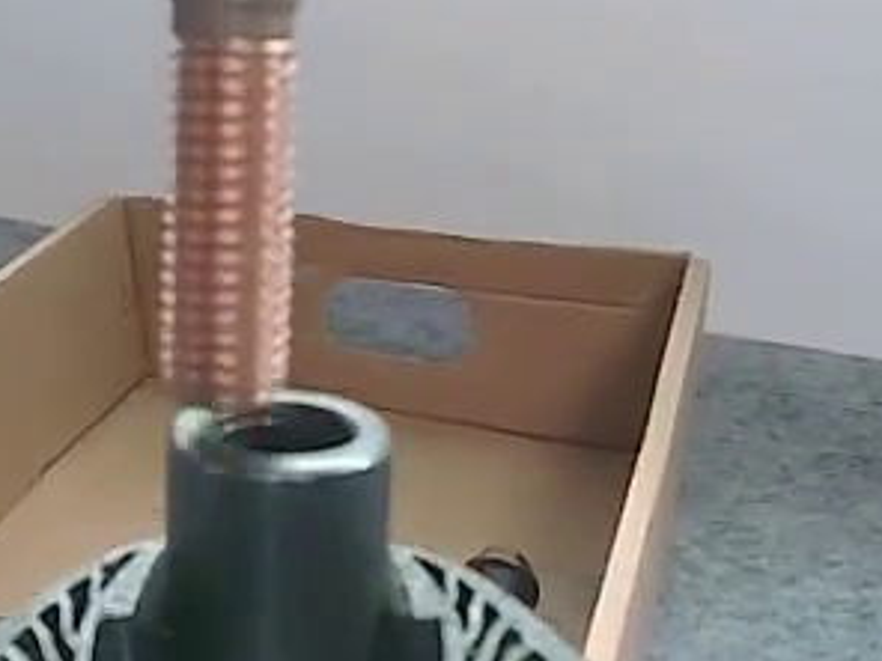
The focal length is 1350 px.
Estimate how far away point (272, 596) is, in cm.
10.8
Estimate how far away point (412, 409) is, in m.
0.422
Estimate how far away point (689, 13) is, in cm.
42.9
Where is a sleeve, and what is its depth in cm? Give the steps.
Position in the image: (272, 507)
Opposite edges: (141, 613), (376, 630)
Apparent size = √((376 - 141)² + (630 - 613)²) = 236 px
Actual size ≈ 2.0 cm
Depth = focal length × actual size / apparent size = 1350 × 2.0 / 236 = 11.4 cm
